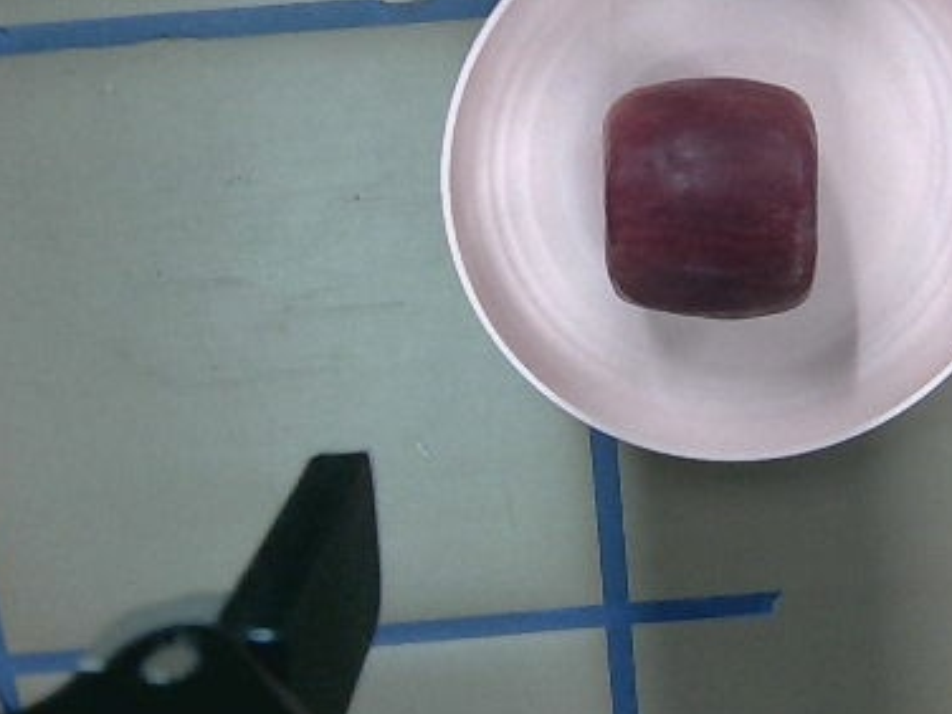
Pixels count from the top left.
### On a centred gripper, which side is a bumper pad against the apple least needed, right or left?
left

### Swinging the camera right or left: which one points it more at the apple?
right

